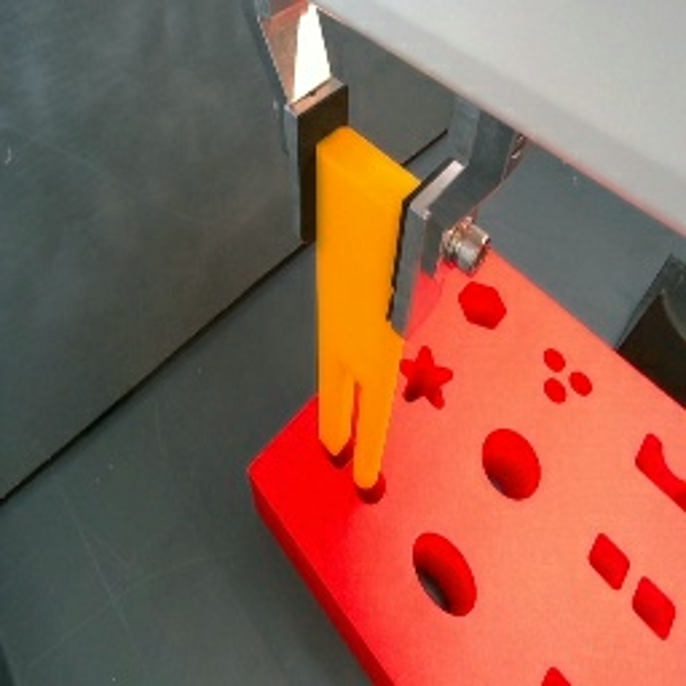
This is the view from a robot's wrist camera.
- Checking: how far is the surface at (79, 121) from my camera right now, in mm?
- about 287 mm
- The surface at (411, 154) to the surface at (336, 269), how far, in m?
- about 0.356 m
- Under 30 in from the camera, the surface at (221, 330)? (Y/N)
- Y
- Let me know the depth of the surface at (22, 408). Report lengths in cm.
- about 27.6 cm
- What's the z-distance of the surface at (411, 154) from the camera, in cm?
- about 47.1 cm
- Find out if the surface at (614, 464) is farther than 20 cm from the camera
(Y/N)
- Y
